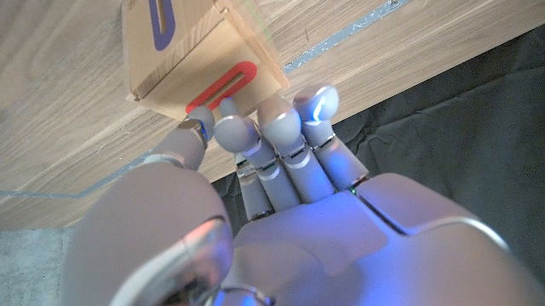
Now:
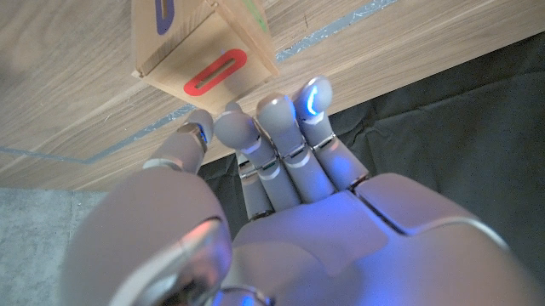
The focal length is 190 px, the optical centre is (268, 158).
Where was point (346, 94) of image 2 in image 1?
[345, 104]
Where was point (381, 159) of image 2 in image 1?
[386, 165]
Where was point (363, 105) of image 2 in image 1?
[362, 114]
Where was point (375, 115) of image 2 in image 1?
[375, 122]
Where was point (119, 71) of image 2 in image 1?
[113, 100]
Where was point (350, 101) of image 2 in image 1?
[349, 111]
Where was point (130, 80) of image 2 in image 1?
[125, 107]
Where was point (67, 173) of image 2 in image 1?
[57, 210]
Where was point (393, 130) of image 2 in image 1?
[395, 136]
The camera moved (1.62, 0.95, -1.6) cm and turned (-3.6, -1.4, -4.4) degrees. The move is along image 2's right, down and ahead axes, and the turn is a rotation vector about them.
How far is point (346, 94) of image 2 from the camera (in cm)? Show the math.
Match in image 1: (345, 104)
Lens distortion: small, but non-square pixels can throw off triangulation
Depth by eye ~ 42.2 cm
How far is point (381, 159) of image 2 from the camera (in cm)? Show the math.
Match in image 1: (386, 165)
Lens distortion: small
With the camera's turn undone = (386, 165) rotated by (3.6, 1.4, 4.4) degrees = (392, 162)
Disparity in x = 392 - 381 = 11 px
Pixels from centre = 392 - 268 = 124 px
Depth = (focal length * move right - pixels from centre * move ahead) / disparity = (190 * 1.62 - 124 * (-1.6)) / 11 = (307.8 - (-198.4)) / 11 = 506.2 / 11 = 46.0 cm
